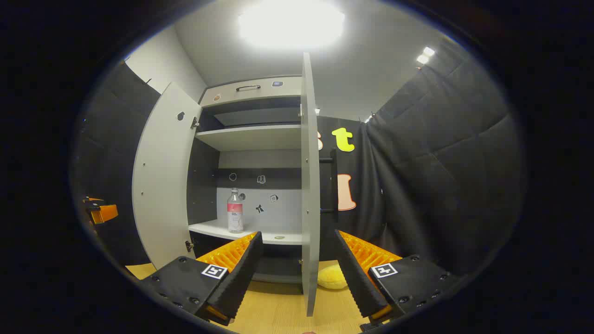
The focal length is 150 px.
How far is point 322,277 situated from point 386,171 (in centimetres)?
91.9

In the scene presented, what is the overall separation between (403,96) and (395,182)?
0.710 m

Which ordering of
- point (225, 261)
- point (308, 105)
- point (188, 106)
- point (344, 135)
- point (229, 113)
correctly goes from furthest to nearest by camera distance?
point (344, 135) > point (229, 113) > point (188, 106) > point (308, 105) > point (225, 261)

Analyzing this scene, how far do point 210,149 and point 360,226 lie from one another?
1167 mm

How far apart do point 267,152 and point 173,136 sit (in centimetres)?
50.3

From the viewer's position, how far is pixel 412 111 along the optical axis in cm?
66.2

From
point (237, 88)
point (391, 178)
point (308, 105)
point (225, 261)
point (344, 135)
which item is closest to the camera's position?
point (225, 261)

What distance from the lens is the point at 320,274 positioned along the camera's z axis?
1.795ft

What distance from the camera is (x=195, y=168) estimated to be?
1.853 feet

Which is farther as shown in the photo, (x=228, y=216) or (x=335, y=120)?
(x=335, y=120)

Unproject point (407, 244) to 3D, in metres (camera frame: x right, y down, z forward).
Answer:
(0.711, 0.537, 0.640)

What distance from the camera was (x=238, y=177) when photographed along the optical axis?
773mm

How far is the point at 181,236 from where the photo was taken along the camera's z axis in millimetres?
388

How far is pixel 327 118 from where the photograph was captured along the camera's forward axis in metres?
1.309

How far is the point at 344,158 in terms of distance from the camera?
115.2 centimetres

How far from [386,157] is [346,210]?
556 mm

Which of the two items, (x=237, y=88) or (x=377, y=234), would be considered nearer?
(x=237, y=88)

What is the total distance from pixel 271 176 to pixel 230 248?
67.7 centimetres

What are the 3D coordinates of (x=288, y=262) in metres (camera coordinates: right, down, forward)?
(-0.038, 0.449, 0.529)

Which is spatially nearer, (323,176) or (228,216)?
(228,216)

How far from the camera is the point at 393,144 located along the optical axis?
91.3 cm

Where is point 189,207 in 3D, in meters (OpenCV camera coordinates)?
(-0.460, 0.176, 0.492)

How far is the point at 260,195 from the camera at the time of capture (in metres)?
0.761
